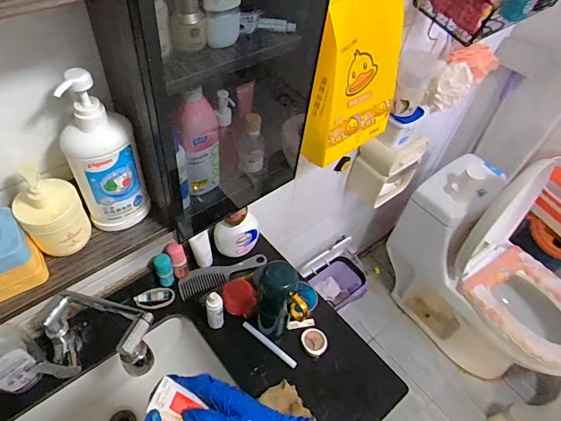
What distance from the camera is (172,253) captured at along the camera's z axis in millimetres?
821

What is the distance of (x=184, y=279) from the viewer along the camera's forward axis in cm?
87.0

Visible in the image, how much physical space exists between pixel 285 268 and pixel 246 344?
0.640 feet

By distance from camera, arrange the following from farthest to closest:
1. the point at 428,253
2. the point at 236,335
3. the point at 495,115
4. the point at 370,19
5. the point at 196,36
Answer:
the point at 495,115
the point at 428,253
the point at 236,335
the point at 370,19
the point at 196,36

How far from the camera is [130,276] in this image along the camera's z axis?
809 millimetres

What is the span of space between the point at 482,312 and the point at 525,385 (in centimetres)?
53.2

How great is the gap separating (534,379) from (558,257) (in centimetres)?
49.0

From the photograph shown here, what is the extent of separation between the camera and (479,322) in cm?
136.4

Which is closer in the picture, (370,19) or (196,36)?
(196,36)

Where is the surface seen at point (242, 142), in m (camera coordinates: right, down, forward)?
(-0.063, -0.112, 0.643)

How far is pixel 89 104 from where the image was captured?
17.63 inches

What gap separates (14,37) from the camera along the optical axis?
1.531 feet

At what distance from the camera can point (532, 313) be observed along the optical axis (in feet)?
4.860

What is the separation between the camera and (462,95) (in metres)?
1.059

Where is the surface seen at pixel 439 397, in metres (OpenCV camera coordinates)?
(0.614, 0.726, 1.569)

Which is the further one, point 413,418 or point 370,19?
point 413,418

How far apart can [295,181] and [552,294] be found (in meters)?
0.984

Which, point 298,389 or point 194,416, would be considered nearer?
point 194,416

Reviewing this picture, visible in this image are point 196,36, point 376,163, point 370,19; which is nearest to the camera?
point 196,36

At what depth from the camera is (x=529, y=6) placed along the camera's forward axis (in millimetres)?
898

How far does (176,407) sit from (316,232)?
3.942ft

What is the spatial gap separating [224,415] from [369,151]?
842mm

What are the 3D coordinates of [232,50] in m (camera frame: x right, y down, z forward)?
(-0.064, -0.211, 0.516)
